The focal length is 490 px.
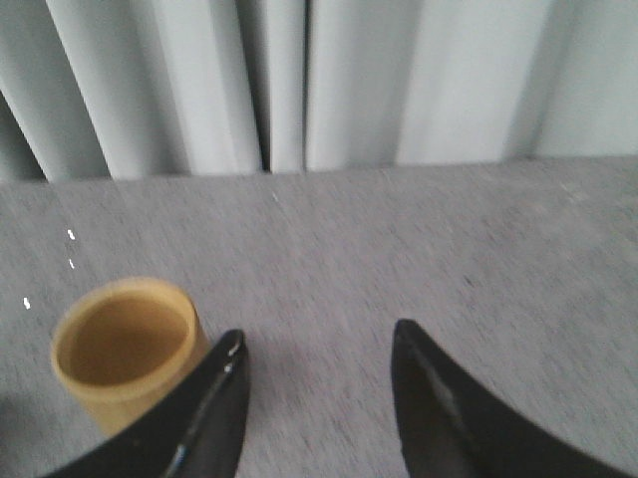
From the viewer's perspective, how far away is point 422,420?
89 mm

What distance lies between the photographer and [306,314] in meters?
0.44

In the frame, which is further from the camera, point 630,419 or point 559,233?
point 559,233

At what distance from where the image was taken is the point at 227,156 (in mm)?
589

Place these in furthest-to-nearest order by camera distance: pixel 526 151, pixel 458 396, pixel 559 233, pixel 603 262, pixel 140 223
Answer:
pixel 526 151
pixel 140 223
pixel 559 233
pixel 603 262
pixel 458 396

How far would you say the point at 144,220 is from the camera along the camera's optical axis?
544mm

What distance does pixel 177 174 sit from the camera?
644mm

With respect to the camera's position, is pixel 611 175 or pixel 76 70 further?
pixel 611 175

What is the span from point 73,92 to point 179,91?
0.417ft

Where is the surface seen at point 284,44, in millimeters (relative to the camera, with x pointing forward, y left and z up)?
(489, 31, 182)

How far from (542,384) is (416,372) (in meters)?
0.34

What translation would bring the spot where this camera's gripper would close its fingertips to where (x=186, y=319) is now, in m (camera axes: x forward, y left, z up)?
(0.165, 0.077, -0.021)

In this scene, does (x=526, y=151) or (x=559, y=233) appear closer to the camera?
(x=559, y=233)

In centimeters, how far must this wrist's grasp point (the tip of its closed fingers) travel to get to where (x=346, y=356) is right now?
30.4

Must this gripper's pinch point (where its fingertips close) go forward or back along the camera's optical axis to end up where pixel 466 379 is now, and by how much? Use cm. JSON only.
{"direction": "back", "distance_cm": 3.1}

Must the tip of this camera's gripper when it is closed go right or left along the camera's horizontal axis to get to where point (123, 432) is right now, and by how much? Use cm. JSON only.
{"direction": "left", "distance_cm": 3.1}

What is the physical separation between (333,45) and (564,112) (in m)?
0.29

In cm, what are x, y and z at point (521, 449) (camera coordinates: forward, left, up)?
(6.5, -2.7, -2.9)

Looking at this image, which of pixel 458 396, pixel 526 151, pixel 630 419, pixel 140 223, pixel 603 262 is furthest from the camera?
pixel 526 151

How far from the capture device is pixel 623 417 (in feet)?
1.18

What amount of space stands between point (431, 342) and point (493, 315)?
361 millimetres

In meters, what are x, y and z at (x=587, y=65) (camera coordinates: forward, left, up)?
(0.539, -0.296, 0.177)

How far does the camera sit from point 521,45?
49.4cm

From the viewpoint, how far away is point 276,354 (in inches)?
16.28

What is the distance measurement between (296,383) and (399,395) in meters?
0.30

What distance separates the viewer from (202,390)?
83 mm

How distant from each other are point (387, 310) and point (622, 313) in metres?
0.20
